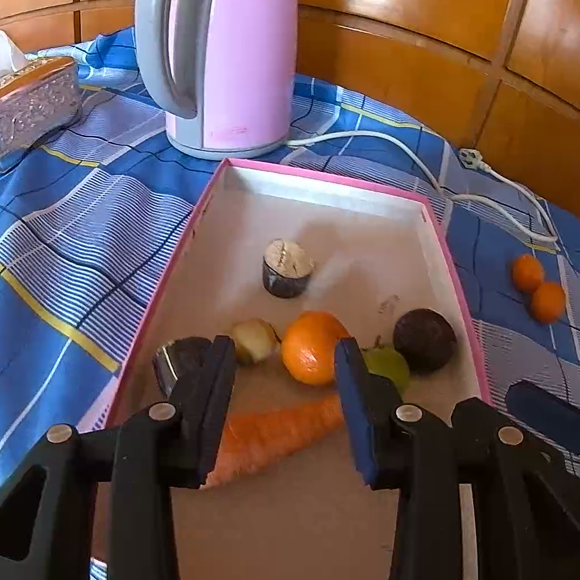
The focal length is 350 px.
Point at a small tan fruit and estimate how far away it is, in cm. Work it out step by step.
Pixel: (255, 342)
Endpoints: (245, 320), (267, 357)
Size in the image = √((267 - 245)² + (357 - 320)²) = 43 px
Physical size ≈ 2.3 cm
Depth = focal length · physical size / size in the image = 350 · 2.3 / 43 = 18.7 cm
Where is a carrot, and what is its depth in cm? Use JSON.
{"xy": [281, 431], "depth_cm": 14.1}
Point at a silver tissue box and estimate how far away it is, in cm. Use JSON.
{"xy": [14, 116], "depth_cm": 28.8}
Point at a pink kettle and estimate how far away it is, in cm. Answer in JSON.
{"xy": [223, 40], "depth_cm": 26.3}
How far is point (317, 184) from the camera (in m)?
0.30
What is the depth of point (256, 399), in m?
0.17
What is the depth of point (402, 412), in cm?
7.6
